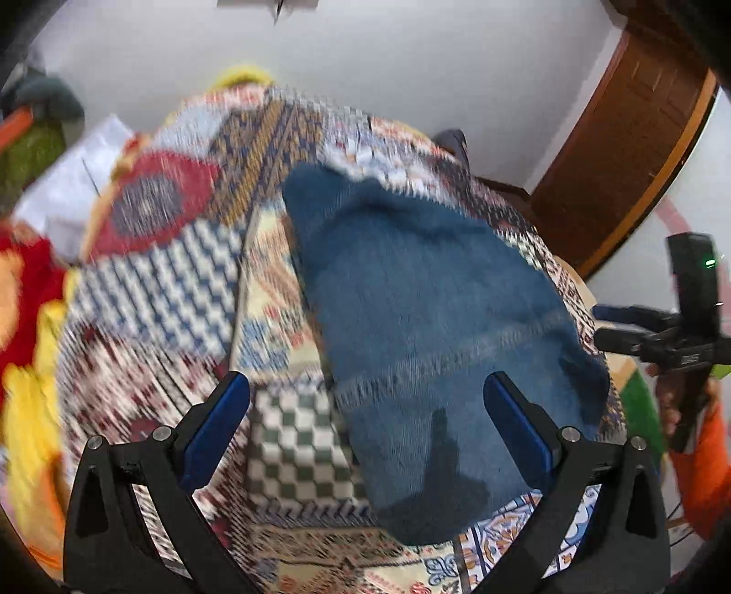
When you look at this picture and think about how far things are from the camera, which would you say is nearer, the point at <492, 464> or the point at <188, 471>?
The point at <188, 471>.
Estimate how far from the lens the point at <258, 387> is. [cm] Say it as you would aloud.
Twenty-three centimetres.
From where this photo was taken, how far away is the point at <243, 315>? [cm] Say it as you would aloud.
Twenty-five centimetres.
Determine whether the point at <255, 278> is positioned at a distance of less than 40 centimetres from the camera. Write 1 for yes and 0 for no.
1
